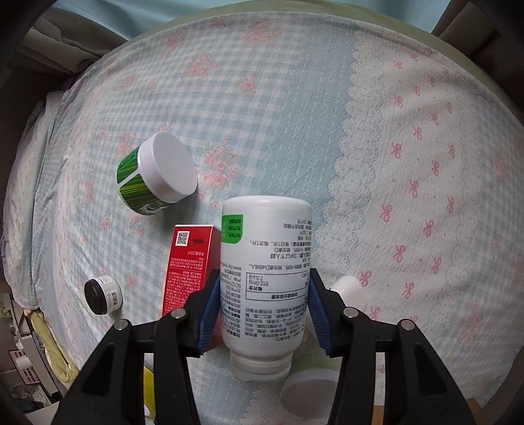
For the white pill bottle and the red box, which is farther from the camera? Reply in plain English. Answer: The more distant is the red box.
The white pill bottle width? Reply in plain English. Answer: My estimate is 4.3 centimetres.
